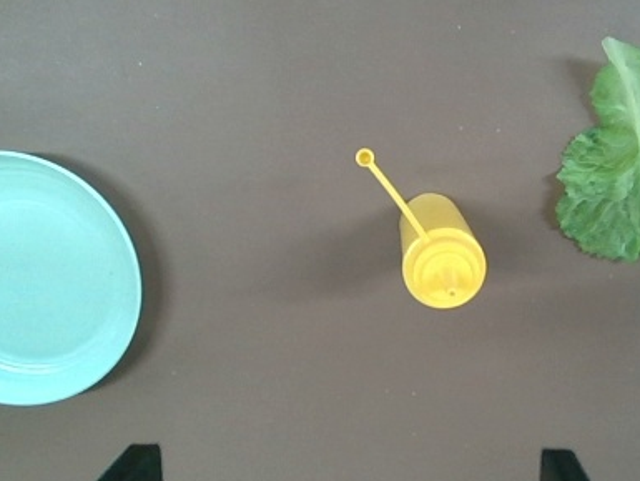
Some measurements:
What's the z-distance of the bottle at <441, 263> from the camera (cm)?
35.0 cm.
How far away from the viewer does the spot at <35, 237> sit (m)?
0.526 m.
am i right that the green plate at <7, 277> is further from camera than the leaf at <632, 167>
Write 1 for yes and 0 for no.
1
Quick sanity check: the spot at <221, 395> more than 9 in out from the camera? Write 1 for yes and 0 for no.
1
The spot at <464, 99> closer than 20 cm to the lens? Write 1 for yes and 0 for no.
0
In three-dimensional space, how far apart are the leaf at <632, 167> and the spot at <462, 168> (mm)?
125 mm.
